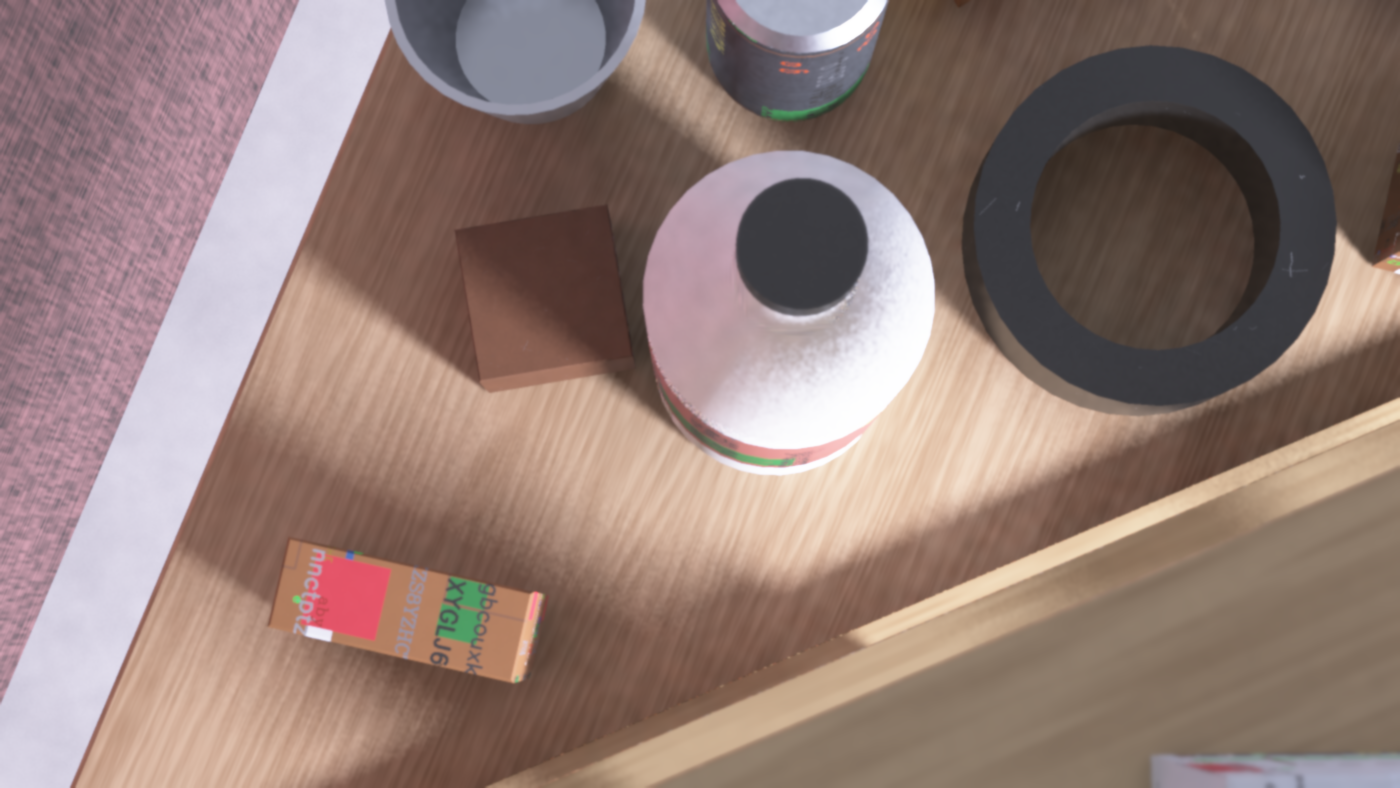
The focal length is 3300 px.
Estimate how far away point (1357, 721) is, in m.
0.489
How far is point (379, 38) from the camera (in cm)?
198.5
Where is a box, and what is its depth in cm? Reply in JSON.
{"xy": [407, 611], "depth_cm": 94.6}
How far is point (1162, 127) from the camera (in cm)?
104.9
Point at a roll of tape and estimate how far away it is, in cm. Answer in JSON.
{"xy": [1251, 156], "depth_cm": 101.0}
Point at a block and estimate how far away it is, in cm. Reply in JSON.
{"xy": [545, 299], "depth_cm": 100.0}
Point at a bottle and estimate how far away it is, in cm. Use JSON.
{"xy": [785, 309], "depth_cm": 74.9}
